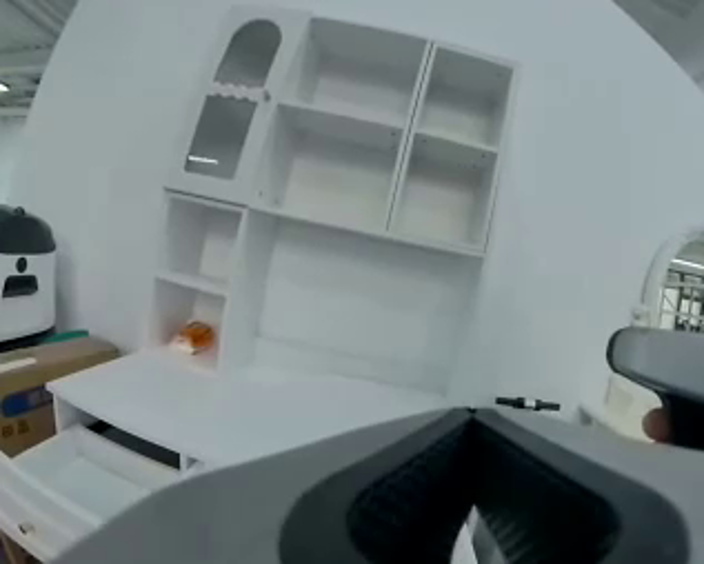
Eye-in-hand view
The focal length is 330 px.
Which object has the greater depth, the spot at [451, 69] or the spot at [536, 365]? spot at [536, 365]
how far away is the spot at [594, 454] from the camera in this shot
Answer in meters. Digits only. 0.069
Please give distance of the spot at [594, 454] from the spot at [622, 149]. Answer in meters. Digits only. 1.410
depth from camera for the spot at [622, 149]
Answer in meters. Digits only. 0.940
Looking at this photo, what's the depth of the spot at [498, 54], in meters? Digits only. 0.993
How far away does the spot at [594, 112] sit from the point where this was shot, in meters? Digits only. 0.948
